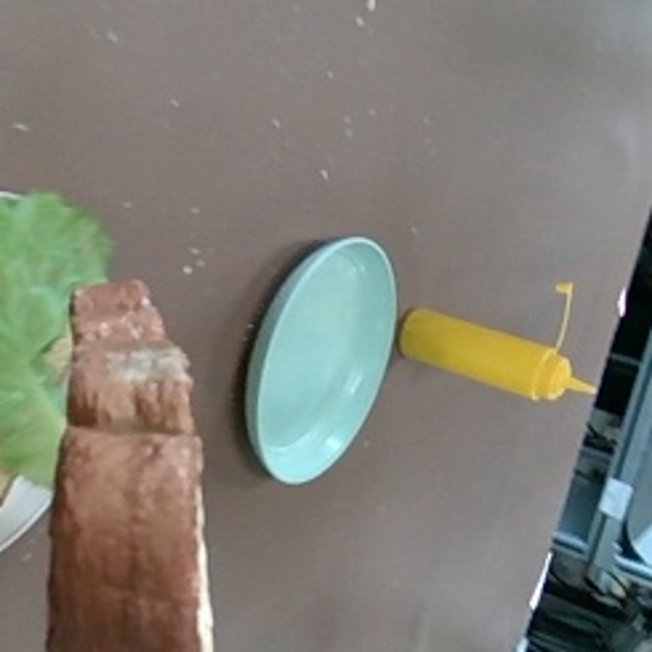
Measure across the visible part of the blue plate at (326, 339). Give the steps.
Real span: about 19.5 cm
Edges: (282, 480), (356, 239)
Span in the image = sqrt((356 - 282)^2 + (480 - 239)^2) = 252 px
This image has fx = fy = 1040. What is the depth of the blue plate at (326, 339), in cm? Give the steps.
Depth = focal length * real span / span in the image = 1040 * 19.5 / 252 = 80.5 cm
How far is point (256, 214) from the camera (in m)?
0.705
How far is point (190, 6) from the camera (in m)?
0.583
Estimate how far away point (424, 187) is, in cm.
90.3
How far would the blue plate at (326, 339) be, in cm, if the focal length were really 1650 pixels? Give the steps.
Depth = focal length * real span / span in the image = 1650 * 19.5 / 252 = 127.7 cm
